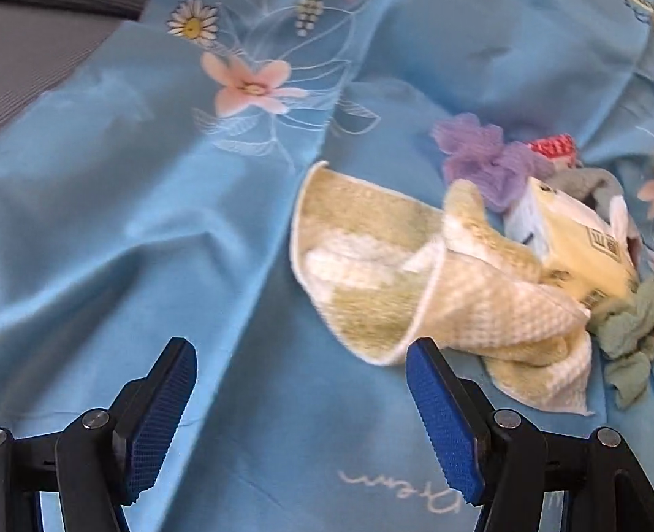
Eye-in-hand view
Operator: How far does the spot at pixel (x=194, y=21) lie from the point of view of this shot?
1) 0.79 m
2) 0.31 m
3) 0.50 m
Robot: 2
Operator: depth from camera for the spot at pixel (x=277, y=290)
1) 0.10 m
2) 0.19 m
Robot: 2
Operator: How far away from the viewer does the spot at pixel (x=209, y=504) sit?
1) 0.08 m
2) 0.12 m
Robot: 2
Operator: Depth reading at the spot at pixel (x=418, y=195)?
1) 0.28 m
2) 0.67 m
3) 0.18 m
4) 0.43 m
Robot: 1
